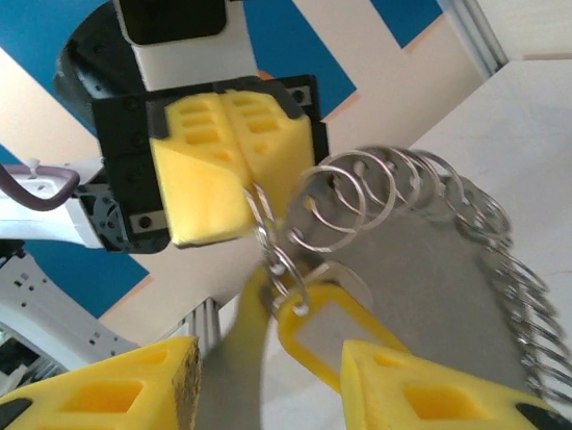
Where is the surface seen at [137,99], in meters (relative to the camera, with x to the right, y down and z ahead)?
(-0.060, -0.047, 0.162)

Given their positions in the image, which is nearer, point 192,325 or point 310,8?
point 310,8

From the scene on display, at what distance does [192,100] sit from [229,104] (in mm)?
14

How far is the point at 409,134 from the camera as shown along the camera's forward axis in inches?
32.25

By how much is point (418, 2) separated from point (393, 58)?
103 mm

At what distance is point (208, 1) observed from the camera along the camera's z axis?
0.509 ft

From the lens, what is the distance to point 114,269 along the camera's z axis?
784 millimetres

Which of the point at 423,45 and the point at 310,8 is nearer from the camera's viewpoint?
the point at 310,8

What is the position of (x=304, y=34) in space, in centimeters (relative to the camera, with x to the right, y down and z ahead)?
(3.2, -31.6, 71.4)

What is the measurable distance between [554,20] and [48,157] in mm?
843

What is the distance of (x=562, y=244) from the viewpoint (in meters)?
0.414

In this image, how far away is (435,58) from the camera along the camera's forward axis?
0.778m

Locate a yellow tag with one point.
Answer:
(335, 325)

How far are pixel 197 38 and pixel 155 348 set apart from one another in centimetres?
12.7

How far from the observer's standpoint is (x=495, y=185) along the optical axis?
53.5 centimetres

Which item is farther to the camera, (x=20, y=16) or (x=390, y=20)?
(x=390, y=20)

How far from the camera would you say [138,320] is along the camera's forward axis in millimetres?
835

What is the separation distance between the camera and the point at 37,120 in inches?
26.36
